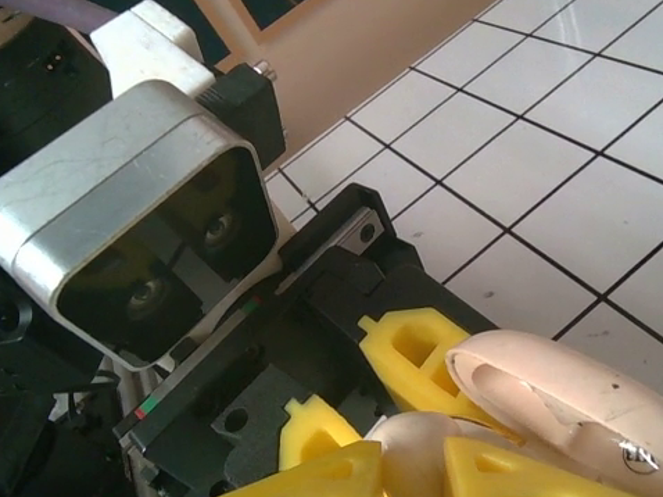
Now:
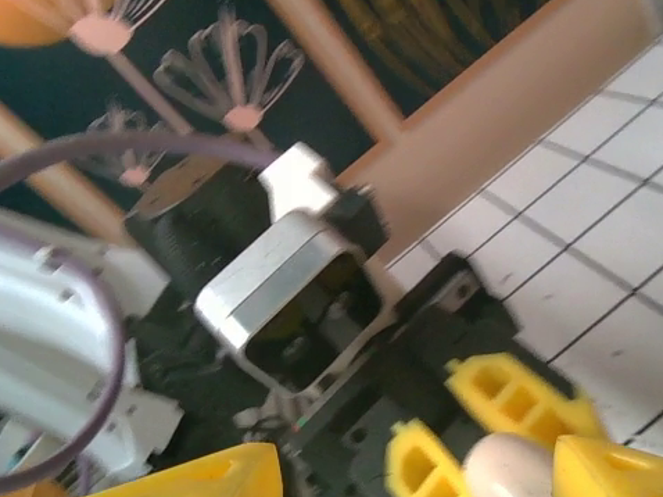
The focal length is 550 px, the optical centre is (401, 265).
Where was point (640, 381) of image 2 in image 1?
[511, 325]
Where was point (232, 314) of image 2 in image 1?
moved
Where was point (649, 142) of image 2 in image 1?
[524, 76]
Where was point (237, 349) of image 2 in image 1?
moved
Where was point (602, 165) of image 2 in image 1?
[475, 99]
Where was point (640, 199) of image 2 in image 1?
[513, 135]
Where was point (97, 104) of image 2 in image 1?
out of view
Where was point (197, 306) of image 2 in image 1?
moved
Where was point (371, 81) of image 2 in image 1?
out of view
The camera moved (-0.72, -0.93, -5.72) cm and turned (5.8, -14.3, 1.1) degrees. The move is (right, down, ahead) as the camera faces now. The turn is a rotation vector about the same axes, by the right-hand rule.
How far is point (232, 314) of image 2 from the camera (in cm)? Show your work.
Same point in image 1: it moved, so can't triangulate
Depth ≈ 13.9 cm
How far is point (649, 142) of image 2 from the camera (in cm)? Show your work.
Same point in image 1: (524, 76)
Lens distortion: small
Corrected for the turn = (524, 76) rotated by (-5.8, 14.3, -1.1) degrees = (670, 119)
Disparity in y = 119 − 142 = -23 px
Pixels from centre = 119 − 265 = -146 px
Depth = (focal length × move down − pixels from centre × move ahead) / disparity = (550 × (-0.93) − (-146) × (-5.72)) / (-23) = (-511.5 − 835.12) / (-23) = -1346.62 / (-23) = 58.5 cm
